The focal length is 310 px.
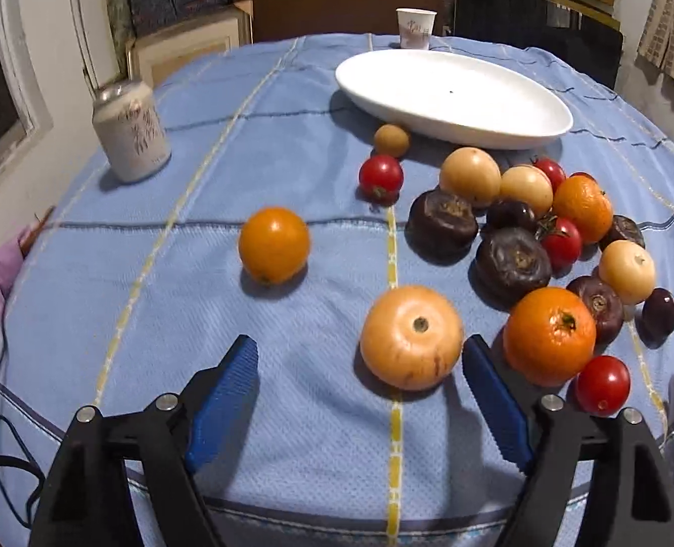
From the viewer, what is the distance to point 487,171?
6.70 inches

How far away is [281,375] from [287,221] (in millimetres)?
72

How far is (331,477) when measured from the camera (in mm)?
105

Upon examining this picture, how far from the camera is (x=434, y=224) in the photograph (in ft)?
0.520

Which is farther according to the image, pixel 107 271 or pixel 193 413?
pixel 107 271

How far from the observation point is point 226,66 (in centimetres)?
44.2

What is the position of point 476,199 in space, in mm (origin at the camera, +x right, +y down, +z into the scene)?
(87, -46, 177)

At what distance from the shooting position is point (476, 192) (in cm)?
17.5

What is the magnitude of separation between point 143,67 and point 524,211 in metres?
1.605

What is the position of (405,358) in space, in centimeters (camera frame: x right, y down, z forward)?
(2.5, 3.1, 10.9)

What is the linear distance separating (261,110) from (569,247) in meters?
0.317

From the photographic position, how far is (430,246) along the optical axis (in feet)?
0.542

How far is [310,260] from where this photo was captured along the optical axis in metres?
0.172

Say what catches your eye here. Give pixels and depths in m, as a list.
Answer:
- paper cup (415,29): 0.407 m
- empty white plate (452,96): 0.291 m
- drink can (131,131): 0.204 m
- lone orange (274,245): 0.142 m
- large pale fruit (410,337): 0.111 m

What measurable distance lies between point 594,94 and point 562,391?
595 mm

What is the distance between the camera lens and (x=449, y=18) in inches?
36.86

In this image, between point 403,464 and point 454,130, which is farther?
point 454,130

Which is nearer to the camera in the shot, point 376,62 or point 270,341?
point 270,341
